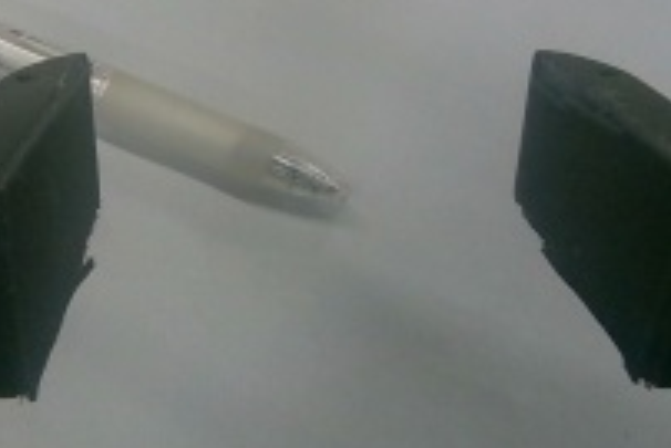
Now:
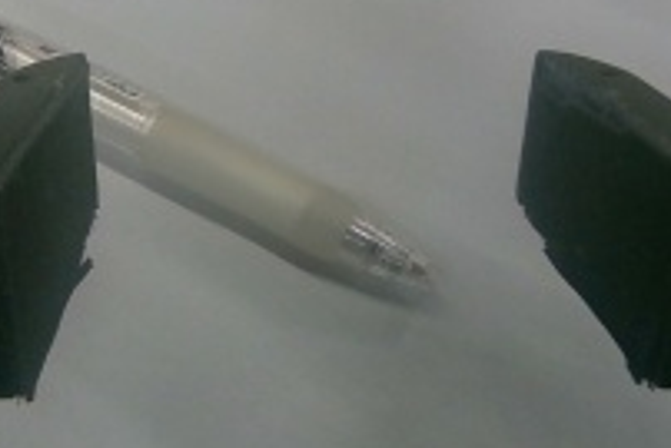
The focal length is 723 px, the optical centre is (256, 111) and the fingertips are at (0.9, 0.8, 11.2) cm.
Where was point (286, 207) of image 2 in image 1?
[219, 145]
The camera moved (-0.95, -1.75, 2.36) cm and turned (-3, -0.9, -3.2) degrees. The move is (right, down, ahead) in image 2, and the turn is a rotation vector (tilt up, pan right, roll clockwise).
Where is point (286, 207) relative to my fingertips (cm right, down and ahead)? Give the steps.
Match in image 1: (219, 145)
Lens distortion: small
With the camera's turn undone = (219, 145) rotated by (3, 0.9, 3.2) degrees = (230, 105)
Parallax in y = 105 − 207 = -102 px
Pixels from centre = 105 − 111 = -6 px
Depth = (focal length × move down − pixels from centre × move ahead) ÷ parallax = (723 × (-1.75) − (-6) × 2.36) ÷ (-102) = (-1265.25 − (-14.16)) ÷ (-102) = -1251.09 ÷ (-102) = 12.3 cm
Right of the camera = (x − centre x) × depth ÷ focal length = (286 − 256) × 12.3 ÷ 723 = 0.5 cm
Down from the camera = (y − centre y) × depth ÷ focal length = (207 − 111) × 12.3 ÷ 723 = 1.6 cm
Offset = (right, down, depth) − fingertips = (0.5, 1.6, 12.3) − (0.9, 0.8, 11.2) = (-0.4, 0.8, 1.1) cm
Between the fingers? maybe
